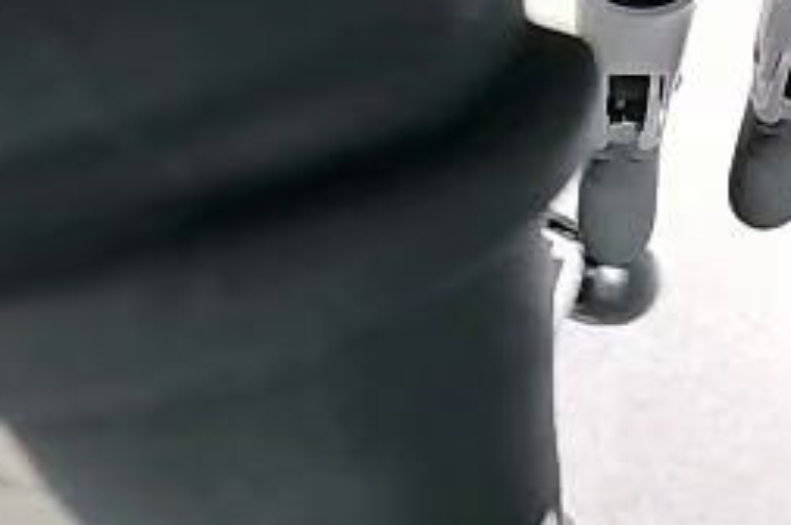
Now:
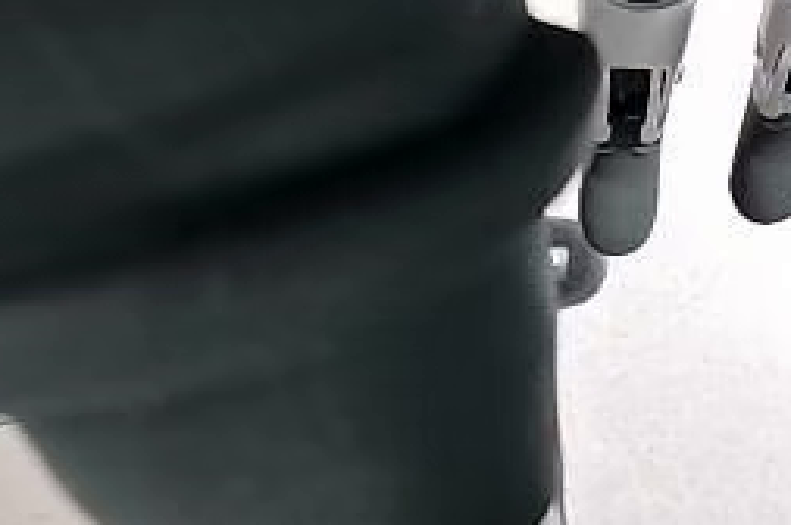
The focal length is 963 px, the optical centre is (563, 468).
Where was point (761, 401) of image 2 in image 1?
[782, 451]
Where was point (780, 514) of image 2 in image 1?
out of view
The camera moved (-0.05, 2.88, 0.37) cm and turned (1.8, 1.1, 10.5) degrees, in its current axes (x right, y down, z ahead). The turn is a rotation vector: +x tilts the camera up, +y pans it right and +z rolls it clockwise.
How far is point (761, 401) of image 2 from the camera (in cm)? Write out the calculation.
Same point in image 1: (782, 451)
Lens distortion: small
With the camera's turn undone = (782, 451) rotated by (-1.8, -1.1, -10.5) degrees = (759, 443)
Disparity in y = 443 - 401 = 42 px
Pixels from centre = 443 - 468 = -25 px
Depth = (focal length * move down - pixels from centre * move ahead) / disparity = (963 * 2.88 - (-25) * 0.37) / 42 = (2773.44 - (-9.25)) / 42 = 2782.69 / 42 = 66.3 cm
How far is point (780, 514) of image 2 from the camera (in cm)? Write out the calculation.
Same point in image 1: out of view, so can't triangulate
Depth by eye ≈ 67.8 cm
